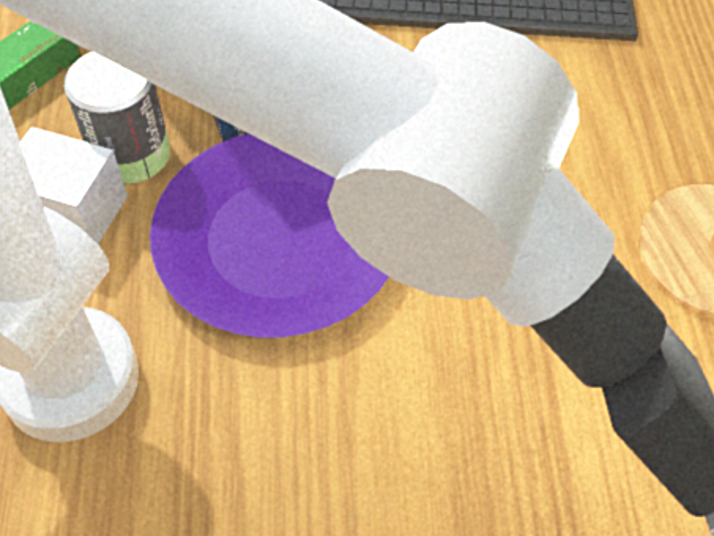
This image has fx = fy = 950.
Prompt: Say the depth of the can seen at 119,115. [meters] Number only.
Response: 0.827

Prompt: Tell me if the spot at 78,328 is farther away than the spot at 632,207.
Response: Nope.

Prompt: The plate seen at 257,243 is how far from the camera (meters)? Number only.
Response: 0.872

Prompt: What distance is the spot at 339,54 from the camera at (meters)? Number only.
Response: 0.363

